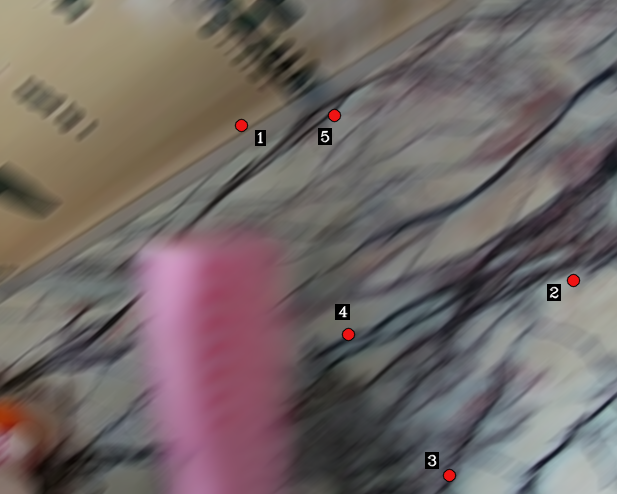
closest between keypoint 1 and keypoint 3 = keypoint 3
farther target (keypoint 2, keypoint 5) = keypoint 5
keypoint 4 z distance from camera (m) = 0.446
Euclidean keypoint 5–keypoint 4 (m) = 0.180
